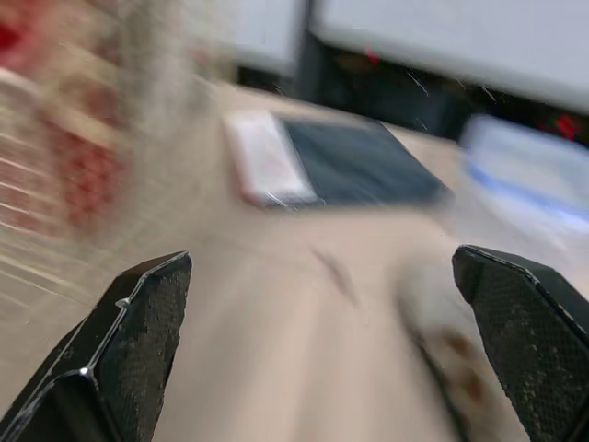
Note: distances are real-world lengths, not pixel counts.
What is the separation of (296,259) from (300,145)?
0.538ft

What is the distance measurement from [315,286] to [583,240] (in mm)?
217

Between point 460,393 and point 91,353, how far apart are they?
224 mm

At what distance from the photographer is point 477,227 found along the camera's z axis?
0.319 meters

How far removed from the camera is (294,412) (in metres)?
0.192

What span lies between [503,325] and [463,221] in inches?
10.60

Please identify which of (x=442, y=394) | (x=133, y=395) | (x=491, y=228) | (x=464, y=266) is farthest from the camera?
(x=491, y=228)

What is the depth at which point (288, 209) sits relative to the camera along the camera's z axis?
1.106ft

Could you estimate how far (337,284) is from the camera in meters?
0.273

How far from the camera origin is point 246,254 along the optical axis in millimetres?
283

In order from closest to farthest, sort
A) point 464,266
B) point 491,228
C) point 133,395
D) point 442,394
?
1. point 133,395
2. point 464,266
3. point 442,394
4. point 491,228

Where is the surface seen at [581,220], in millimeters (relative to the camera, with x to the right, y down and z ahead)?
(219, -3, 269)

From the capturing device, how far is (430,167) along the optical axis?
1.516 ft

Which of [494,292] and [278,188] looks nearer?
[494,292]

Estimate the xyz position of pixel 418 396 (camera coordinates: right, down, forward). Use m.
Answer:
(0.074, 0.102, 0.211)

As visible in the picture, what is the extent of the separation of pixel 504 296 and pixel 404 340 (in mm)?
177

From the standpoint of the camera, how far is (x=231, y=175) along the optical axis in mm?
367

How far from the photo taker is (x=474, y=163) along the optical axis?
12.64 inches

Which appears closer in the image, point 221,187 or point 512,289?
point 512,289

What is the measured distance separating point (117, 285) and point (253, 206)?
0.264 m

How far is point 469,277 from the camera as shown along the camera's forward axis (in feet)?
0.309

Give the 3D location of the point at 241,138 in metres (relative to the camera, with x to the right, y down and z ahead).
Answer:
(-0.056, -0.092, 0.390)

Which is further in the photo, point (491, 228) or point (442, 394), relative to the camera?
point (491, 228)
